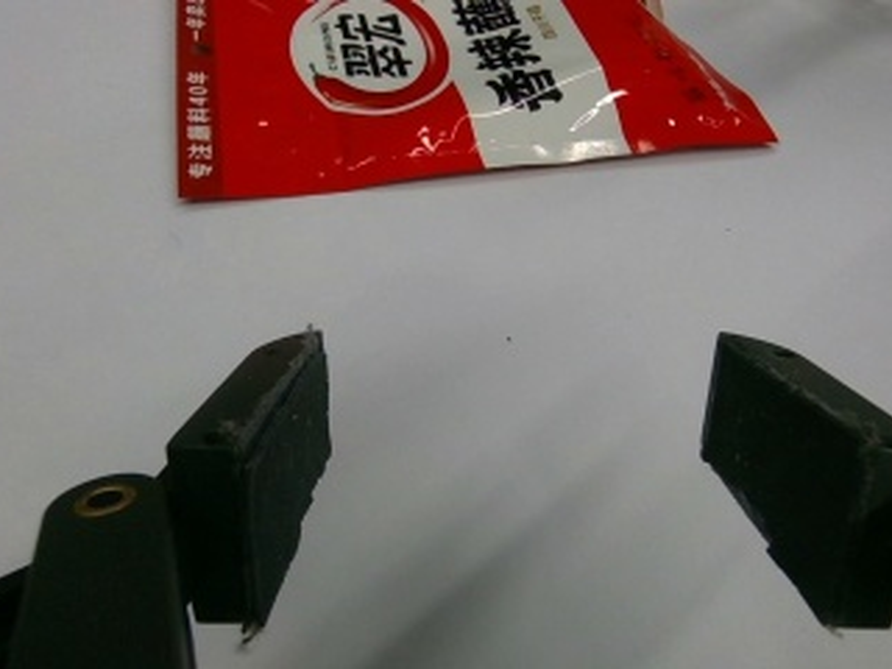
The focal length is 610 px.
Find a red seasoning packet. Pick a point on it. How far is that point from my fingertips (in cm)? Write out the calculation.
Where the fingertips would meet: pixel (517, 375), depth ≈ 11.4 cm
Red seasoning packet: pixel (349, 93), depth ≈ 23.1 cm
Forward = object depth - fingertip depth = 23.1 - 11.4 = 11.7 cm
Right of the fingertips ≈ -5.4 cm
Down from the fingertips ≈ -10.0 cm
Distance = √(forward² + right² + down²) = √(11.7² + (-5.4)² + (-10.0)²) = 16.3 cm
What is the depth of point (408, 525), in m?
0.14
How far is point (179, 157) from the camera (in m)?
0.20
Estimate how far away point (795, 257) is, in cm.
20.9
